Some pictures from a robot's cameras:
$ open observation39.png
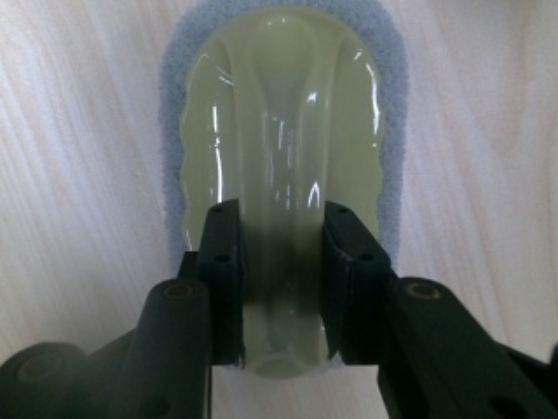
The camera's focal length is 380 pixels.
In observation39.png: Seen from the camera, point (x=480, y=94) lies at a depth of 14.2 cm.
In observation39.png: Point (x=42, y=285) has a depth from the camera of 16.0 cm.
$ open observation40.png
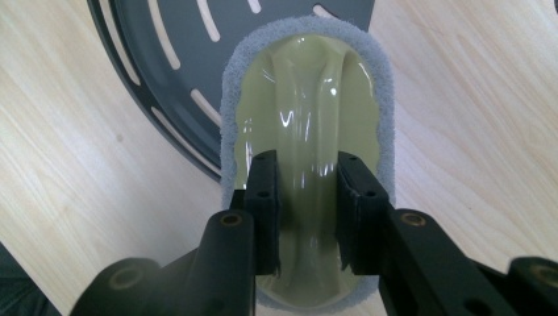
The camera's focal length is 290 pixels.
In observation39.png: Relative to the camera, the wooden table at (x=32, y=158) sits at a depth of 14.5 cm.
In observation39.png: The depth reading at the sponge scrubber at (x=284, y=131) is 9.1 cm.
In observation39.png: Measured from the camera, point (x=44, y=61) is 13.5 cm away.
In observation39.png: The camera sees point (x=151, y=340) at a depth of 5.8 cm.
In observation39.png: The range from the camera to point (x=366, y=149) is 11.9 cm.
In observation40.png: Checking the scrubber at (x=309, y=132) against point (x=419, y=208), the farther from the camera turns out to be point (x=419, y=208).
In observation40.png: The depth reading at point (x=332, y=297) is 9.5 cm.
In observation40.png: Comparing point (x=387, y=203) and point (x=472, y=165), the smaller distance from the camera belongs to point (x=387, y=203).
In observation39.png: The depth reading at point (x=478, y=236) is 15.6 cm.
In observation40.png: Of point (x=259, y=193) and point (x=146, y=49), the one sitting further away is point (x=146, y=49).
